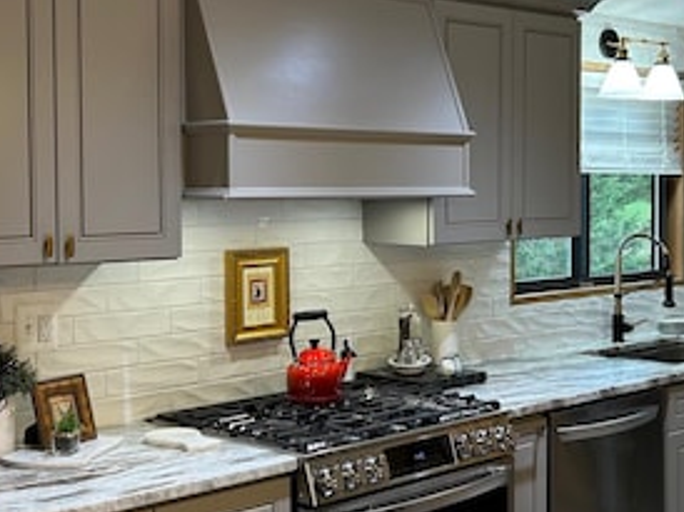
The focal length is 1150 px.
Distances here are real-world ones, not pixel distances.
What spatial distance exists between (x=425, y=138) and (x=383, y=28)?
0.36 meters

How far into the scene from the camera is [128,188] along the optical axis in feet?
9.86

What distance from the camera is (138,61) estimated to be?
3010 millimetres

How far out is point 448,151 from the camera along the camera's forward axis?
3.65m

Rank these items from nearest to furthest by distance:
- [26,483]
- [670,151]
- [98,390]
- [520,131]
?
[26,483], [98,390], [520,131], [670,151]

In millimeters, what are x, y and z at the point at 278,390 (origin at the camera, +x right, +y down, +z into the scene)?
(-201, 432, 3722)

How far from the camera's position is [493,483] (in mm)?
3419

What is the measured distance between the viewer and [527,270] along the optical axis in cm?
465

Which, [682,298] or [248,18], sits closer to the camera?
[248,18]

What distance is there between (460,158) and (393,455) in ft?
3.47

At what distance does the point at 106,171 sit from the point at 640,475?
2191 mm

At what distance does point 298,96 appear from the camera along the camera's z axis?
3.22 meters

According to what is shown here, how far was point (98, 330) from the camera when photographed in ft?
10.8

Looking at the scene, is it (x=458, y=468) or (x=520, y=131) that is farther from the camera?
(x=520, y=131)

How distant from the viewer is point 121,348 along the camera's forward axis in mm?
3339

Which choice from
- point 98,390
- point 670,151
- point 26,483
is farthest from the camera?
point 670,151

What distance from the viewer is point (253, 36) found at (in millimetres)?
3154

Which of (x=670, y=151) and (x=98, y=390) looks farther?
(x=670, y=151)

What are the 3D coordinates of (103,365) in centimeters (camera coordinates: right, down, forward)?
(-67, 31, 330)

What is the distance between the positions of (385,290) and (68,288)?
1.21 metres

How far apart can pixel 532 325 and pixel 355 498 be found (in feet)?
5.77

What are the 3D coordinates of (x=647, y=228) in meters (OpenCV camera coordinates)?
(1.41, -0.13, 5.18)

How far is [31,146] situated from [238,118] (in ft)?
1.75
